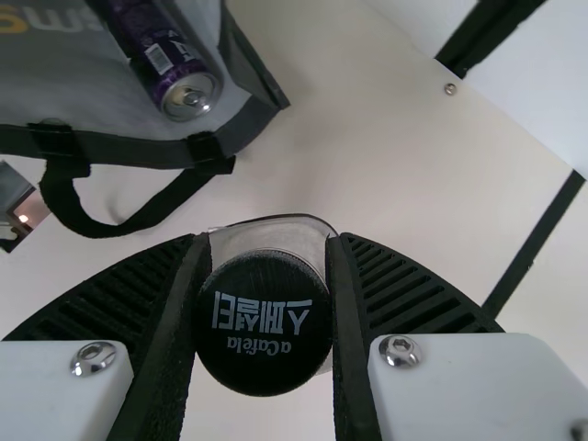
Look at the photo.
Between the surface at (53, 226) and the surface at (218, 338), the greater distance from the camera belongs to the surface at (53, 226).
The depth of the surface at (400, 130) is 381 millimetres.
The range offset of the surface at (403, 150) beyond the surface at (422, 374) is 319 millimetres.
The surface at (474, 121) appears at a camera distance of 390 millimetres.
